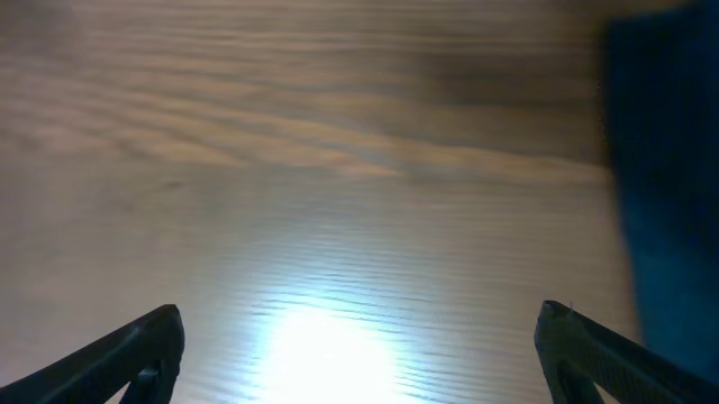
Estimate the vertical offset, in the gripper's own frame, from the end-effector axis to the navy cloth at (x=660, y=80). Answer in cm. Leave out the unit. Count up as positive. 4.9
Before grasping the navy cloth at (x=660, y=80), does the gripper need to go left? No.
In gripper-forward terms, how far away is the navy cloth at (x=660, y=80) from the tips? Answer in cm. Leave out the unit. 13.8
